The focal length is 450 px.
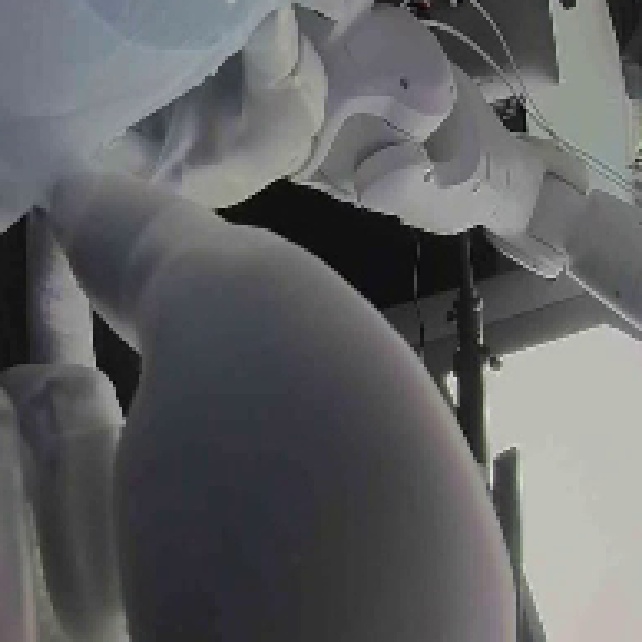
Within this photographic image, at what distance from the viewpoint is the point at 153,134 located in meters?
0.204

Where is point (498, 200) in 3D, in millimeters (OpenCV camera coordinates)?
(165, -84, 404)

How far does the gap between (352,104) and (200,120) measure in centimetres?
8.8

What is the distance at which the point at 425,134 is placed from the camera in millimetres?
277

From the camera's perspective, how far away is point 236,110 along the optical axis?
0.217 metres

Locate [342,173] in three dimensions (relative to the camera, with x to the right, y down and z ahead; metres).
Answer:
(0.017, -0.078, 0.302)

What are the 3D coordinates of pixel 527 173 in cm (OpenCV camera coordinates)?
(21.3, -11.2, 43.6)

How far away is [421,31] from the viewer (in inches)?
10.47

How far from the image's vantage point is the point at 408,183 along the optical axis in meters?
0.296

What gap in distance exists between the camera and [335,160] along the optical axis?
294 mm

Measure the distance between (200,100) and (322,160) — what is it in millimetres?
87

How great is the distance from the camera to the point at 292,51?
0.581 ft

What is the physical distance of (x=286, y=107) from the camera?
20.4 cm

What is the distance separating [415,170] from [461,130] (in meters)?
0.074

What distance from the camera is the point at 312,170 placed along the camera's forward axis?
281 millimetres

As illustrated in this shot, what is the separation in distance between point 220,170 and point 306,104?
0.187 feet
